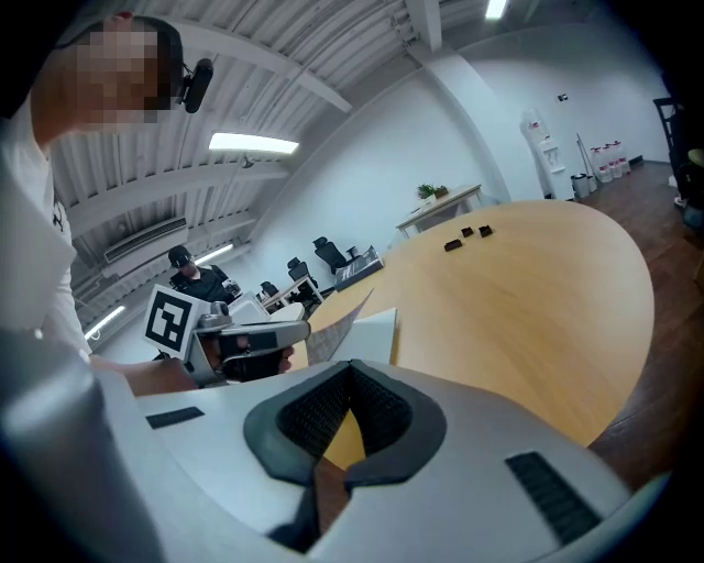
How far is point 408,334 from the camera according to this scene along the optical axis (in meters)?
0.283

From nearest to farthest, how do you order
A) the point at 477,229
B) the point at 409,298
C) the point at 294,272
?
the point at 409,298, the point at 477,229, the point at 294,272

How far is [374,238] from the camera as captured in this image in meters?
3.041

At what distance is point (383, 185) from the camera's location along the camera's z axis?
2504 millimetres

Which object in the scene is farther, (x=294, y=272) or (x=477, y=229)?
(x=294, y=272)

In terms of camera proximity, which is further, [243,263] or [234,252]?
[243,263]

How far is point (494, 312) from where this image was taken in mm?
201

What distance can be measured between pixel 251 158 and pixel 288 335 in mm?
2478

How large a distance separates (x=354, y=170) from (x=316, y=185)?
2.731 ft

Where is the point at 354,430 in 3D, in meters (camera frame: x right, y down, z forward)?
(0.007, 0.204, 0.178)

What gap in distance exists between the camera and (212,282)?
123.3 cm

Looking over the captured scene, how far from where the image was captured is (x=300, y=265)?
3606 mm

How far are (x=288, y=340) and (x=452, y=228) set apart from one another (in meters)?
0.753

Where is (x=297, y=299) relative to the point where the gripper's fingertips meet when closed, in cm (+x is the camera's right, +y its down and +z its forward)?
(-122.8, 43.7, 372.1)

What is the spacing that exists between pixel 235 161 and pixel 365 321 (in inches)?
126.22

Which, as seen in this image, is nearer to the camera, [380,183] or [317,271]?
[380,183]

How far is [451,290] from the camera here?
0.312 meters

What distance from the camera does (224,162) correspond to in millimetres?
1893

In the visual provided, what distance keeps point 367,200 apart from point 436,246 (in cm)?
249.5

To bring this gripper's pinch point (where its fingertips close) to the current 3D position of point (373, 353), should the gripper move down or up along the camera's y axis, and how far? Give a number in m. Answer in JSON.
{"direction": "down", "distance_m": 0.082}

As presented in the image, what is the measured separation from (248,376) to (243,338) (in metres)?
0.057

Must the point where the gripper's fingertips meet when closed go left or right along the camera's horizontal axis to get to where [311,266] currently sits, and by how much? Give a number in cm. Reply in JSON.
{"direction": "left", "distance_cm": 93.6}

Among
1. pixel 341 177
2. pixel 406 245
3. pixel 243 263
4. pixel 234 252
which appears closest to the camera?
pixel 406 245

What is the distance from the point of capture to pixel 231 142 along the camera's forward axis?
3.784ft

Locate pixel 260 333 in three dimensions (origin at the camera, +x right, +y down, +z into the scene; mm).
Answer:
(-102, 62, 171)

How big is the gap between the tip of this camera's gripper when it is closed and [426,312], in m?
0.254

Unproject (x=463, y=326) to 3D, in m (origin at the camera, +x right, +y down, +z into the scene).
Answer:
(0.175, 0.072, 0.222)
